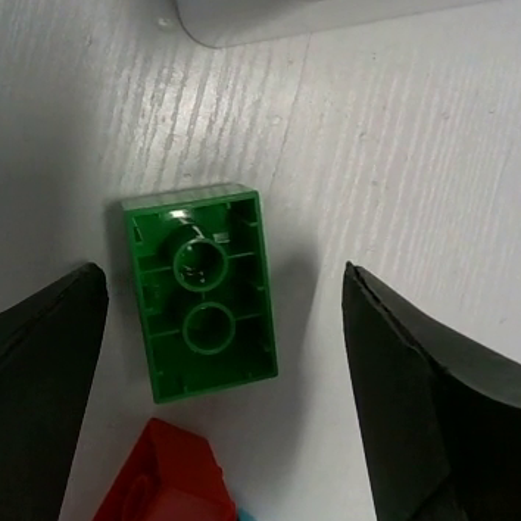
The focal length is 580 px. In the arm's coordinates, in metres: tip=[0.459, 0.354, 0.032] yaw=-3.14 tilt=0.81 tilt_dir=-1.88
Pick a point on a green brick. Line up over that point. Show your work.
Green brick: at (196, 239)
Spot straight below the gripper: (223, 278)
Offset right in the image ≈ -0.010 m
Offset up in the image ≈ 0.013 m
Image right, in the arm's axes = (cos(yaw), sin(yaw)) = (cos(-3.14), sin(-3.14)) = (-1.000, -0.002)
Image up, in the arm's axes = (-sin(yaw), cos(yaw)) = (0.002, -1.000)
Move = offset right × image right + offset up × image up = -0.010 × (-1.000, -0.002) + 0.013 × (0.002, -1.000) = (0.010, -0.013) m
Target = tip + move = (0.459, 0.354) + (0.010, -0.013) = (0.469, 0.341) m
Distance to move = √(0.010² + (-0.013)²) = 0.016 m
Lined up to begin with (within 0.02 m)? 0.016 < 0.02, so yes
